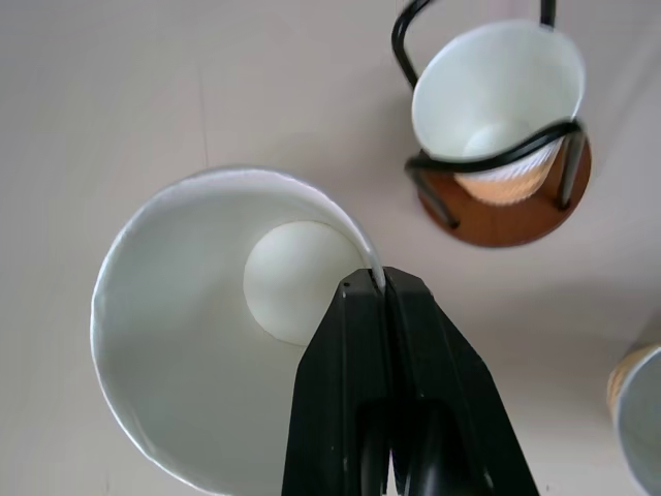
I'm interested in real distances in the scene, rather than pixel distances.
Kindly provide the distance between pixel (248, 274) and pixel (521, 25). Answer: Around 16.6 cm, point to point.
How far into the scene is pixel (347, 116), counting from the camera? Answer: Roughly 32.6 cm.
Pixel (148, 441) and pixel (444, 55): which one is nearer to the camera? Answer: Pixel (148, 441), I think.
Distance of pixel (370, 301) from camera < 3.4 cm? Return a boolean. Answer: False
